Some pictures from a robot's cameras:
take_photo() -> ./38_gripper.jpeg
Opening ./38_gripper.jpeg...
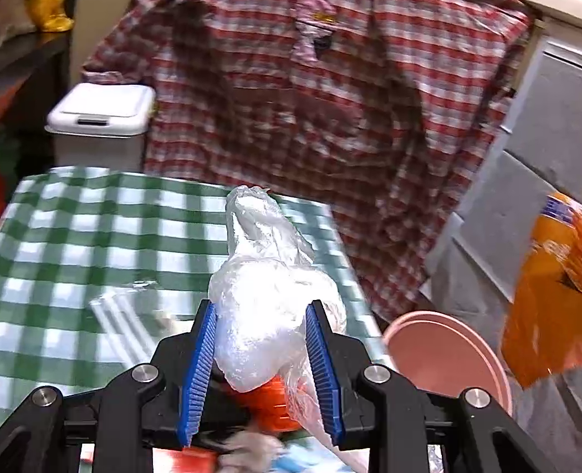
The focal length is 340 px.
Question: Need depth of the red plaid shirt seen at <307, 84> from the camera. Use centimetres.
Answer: 66.3 centimeters

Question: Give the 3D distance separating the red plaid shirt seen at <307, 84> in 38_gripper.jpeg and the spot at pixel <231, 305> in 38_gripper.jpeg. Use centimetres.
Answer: 63.3 centimeters

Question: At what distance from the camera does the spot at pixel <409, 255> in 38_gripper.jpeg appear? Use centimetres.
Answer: 72.3 centimeters

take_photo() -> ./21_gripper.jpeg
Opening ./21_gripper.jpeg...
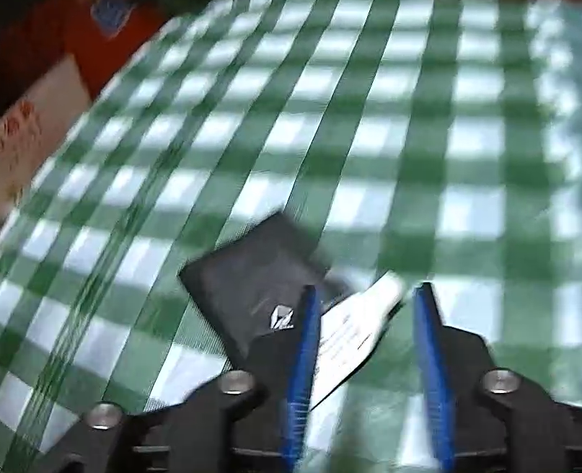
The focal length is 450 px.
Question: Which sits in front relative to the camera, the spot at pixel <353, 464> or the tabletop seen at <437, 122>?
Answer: The spot at pixel <353, 464>

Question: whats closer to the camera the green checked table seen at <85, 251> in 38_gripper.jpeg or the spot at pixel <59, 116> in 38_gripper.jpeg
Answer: The green checked table seen at <85, 251> in 38_gripper.jpeg

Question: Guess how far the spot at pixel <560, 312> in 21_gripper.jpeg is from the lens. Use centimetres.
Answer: 16.9 centimeters

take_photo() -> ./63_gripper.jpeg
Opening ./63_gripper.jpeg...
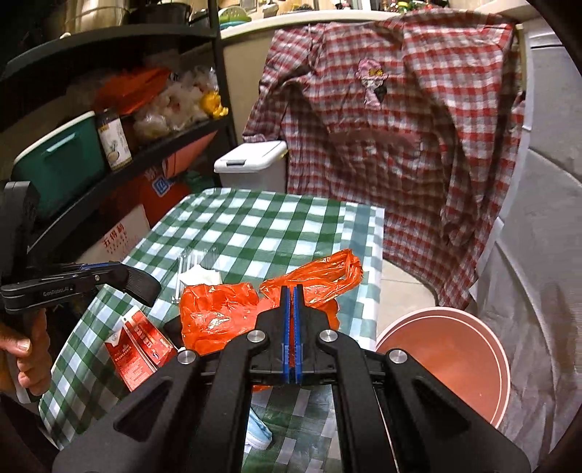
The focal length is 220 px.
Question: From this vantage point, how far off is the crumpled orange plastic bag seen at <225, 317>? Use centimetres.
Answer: 13.3 centimeters

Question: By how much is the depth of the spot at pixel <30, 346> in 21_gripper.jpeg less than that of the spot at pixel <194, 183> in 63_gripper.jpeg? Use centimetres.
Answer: 54.4 centimeters

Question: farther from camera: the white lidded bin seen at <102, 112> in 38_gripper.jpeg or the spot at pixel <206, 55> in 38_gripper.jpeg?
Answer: The spot at pixel <206, 55> in 38_gripper.jpeg

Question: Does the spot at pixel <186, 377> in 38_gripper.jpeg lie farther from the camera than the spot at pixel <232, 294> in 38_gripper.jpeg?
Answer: No

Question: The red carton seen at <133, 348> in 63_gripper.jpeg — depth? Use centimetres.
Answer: 18.5 centimeters

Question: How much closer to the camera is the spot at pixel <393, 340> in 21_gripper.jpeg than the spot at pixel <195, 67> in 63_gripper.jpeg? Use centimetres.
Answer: 44.5 centimeters

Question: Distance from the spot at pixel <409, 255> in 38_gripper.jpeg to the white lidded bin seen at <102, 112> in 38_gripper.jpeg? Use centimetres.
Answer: 68.9 centimeters

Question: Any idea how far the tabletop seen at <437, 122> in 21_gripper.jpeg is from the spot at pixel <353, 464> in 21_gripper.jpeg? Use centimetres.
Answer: 20.6 centimeters

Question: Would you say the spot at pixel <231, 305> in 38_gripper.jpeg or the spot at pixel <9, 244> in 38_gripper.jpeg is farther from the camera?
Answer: The spot at pixel <9, 244> in 38_gripper.jpeg

